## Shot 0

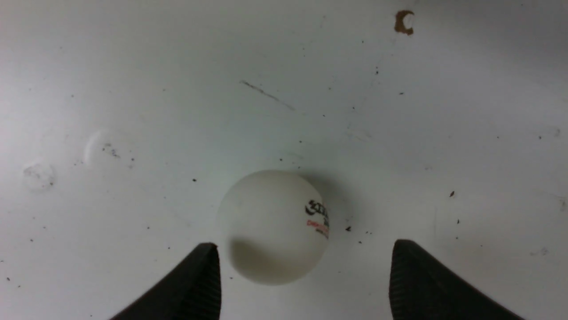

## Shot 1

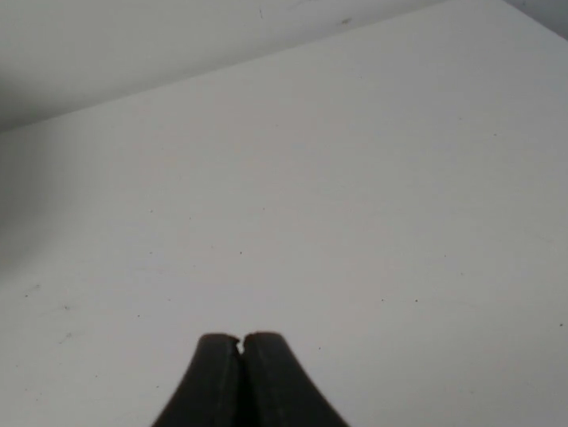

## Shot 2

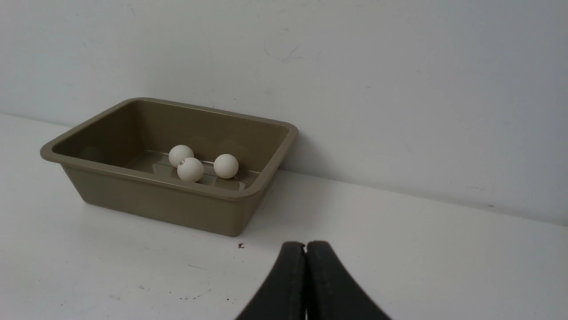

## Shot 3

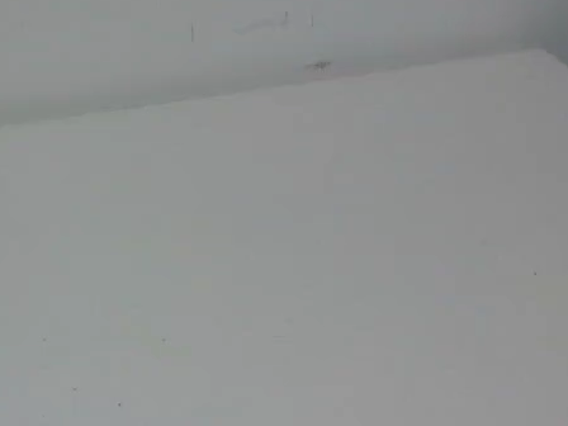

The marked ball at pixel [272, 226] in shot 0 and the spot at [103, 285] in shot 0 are 8.1 centimeters apart.
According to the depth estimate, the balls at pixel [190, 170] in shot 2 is 62.8 centimeters from the camera.
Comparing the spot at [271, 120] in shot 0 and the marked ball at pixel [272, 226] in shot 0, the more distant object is the spot at [271, 120] in shot 0.
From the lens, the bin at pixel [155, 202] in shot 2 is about 53.2 centimeters away.
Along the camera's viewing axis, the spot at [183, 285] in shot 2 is 46.9 centimeters out.
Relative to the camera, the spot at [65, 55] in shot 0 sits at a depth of 15.5 centimeters.
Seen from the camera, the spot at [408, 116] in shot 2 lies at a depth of 60.8 centimeters.
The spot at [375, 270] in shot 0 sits 17.0 centimeters from the camera.
